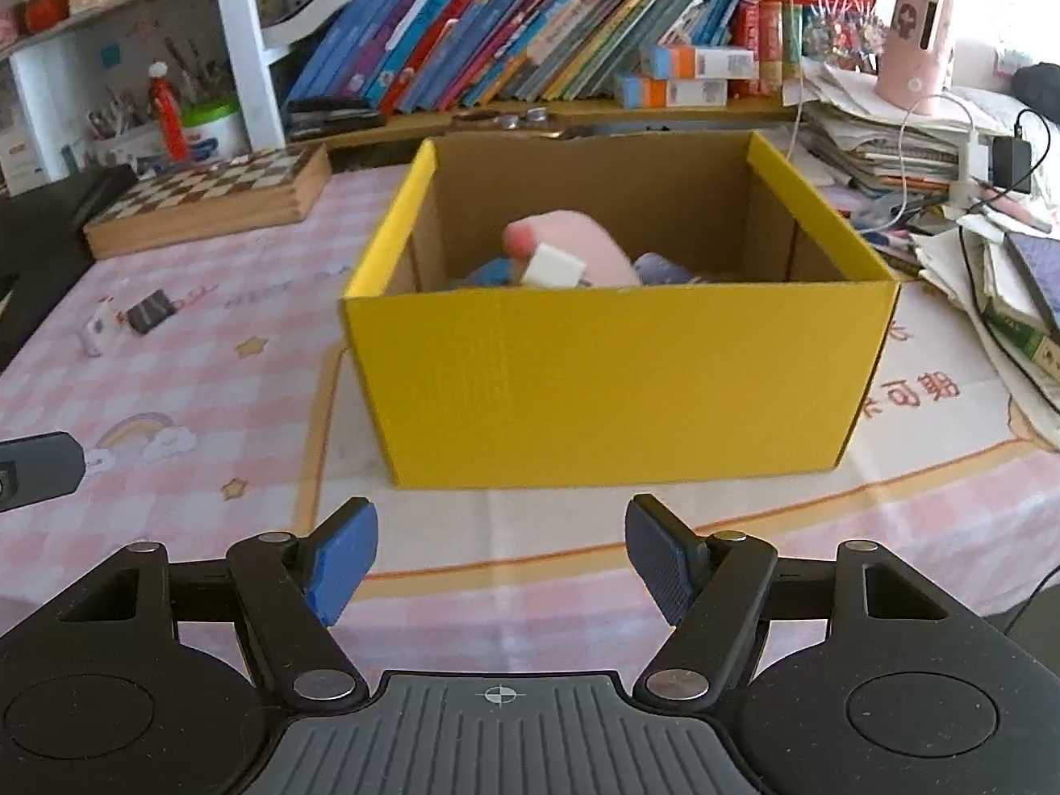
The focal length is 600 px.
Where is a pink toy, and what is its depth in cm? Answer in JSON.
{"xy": [565, 229], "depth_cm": 36.4}
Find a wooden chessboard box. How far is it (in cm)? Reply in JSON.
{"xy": [269, 190], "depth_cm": 58.0}
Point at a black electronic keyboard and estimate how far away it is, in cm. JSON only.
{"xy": [14, 258], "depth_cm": 57.9}
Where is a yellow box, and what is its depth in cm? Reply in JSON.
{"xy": [740, 375], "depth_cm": 25.1}
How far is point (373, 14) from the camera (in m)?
0.677
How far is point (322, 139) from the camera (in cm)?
71.6
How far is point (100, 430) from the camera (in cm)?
36.5
